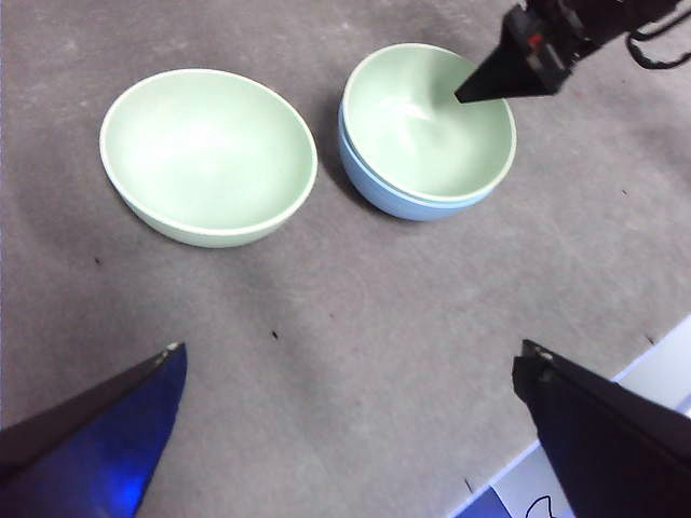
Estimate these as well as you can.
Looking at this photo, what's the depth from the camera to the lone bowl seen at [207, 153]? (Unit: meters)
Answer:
0.376 m
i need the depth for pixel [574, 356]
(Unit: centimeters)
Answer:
39.5 cm
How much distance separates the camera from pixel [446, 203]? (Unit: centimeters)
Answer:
35.9 cm
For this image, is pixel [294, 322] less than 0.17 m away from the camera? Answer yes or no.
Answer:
no
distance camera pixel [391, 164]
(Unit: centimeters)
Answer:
42.9 cm
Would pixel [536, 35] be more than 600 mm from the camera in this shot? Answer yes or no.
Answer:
no
